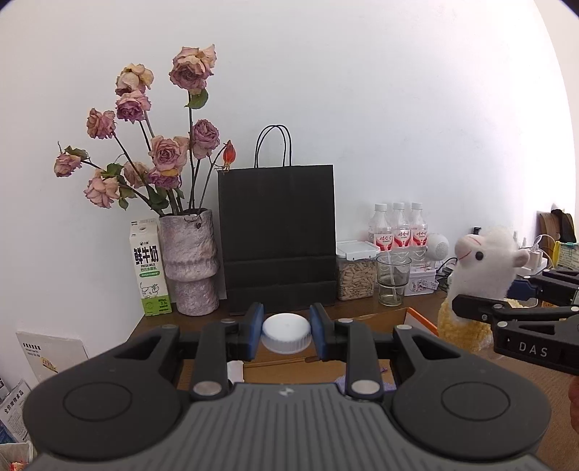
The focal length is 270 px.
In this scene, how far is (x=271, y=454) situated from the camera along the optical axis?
0.039 metres

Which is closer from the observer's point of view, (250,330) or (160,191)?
(250,330)

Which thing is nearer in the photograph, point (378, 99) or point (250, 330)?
point (250, 330)

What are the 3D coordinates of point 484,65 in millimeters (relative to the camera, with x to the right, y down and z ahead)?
(768, -689, 666)

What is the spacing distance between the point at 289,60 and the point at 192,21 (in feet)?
1.037

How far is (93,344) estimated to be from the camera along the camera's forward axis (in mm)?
695

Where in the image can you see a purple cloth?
(387, 386)

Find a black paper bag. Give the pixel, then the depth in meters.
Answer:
(277, 238), 0.590 meters

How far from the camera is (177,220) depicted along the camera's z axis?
53.9cm

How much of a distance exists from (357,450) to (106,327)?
908mm

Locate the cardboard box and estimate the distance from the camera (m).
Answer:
(416,318), 0.412 m

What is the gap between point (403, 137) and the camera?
0.690 metres

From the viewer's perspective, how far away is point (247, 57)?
23.28 inches

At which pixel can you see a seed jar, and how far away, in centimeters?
[355,270], 62.9 centimeters

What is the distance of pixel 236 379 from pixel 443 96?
950mm

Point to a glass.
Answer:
(392, 279)

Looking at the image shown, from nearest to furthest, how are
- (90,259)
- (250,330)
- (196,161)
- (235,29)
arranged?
(250,330)
(196,161)
(235,29)
(90,259)

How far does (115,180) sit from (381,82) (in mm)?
726

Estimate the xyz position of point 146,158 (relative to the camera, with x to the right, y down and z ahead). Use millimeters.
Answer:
(-366, -218, 611)

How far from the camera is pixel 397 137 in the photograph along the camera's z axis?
688mm

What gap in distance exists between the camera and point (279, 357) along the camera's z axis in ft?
1.400

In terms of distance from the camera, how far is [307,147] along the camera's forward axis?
2.180ft

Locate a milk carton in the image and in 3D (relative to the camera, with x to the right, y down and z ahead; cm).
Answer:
(149, 268), at (-32.6, 6.1, 57.9)
